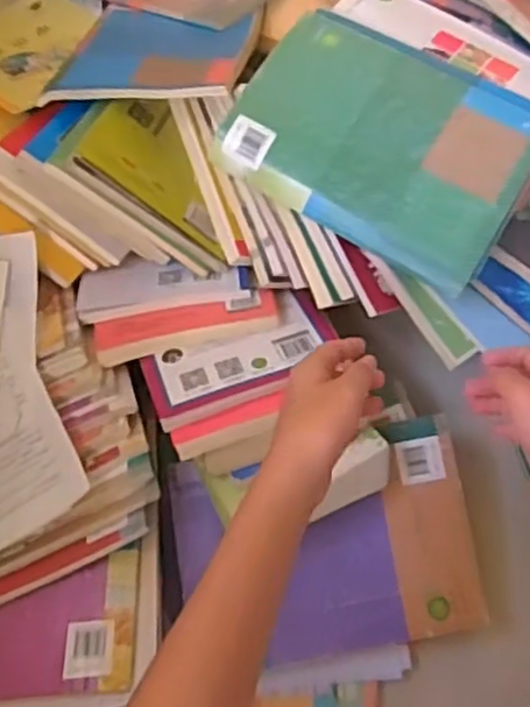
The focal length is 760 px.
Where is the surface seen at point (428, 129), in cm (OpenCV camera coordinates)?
(14.5, -19.9, 65.2)

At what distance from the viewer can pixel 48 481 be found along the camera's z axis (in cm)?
64.9

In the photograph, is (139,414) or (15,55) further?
(15,55)

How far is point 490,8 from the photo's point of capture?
77.5 cm

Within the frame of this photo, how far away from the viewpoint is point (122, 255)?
0.722 metres

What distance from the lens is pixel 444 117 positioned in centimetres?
65.4

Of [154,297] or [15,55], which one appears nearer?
[154,297]

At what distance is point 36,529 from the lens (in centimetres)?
65.0

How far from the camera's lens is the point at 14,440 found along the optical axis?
652 millimetres

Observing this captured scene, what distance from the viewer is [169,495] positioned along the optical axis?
0.704 metres

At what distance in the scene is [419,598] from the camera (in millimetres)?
678

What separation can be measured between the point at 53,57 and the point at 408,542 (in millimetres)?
617

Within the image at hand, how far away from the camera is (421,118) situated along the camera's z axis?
0.654 metres

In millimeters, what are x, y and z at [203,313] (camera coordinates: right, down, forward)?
(-55, -37, 693)

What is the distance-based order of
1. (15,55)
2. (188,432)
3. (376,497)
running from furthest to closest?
(15,55) > (376,497) > (188,432)

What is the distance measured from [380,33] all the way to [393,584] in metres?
0.513

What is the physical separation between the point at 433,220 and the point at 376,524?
27.2 cm

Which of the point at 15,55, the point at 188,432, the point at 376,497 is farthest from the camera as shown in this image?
the point at 15,55

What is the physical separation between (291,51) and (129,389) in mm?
341

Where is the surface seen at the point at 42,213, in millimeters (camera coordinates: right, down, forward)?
(-201, -129, 701)

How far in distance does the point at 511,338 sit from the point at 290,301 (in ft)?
0.671

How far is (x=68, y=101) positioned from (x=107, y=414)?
0.302 meters
